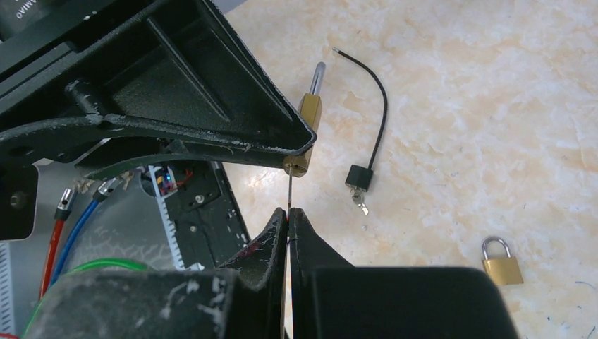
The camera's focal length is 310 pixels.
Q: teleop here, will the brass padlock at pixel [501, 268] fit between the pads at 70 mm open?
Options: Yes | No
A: Yes
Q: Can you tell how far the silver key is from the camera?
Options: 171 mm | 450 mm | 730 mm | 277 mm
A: 450 mm
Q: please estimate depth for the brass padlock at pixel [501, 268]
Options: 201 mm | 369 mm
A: 369 mm
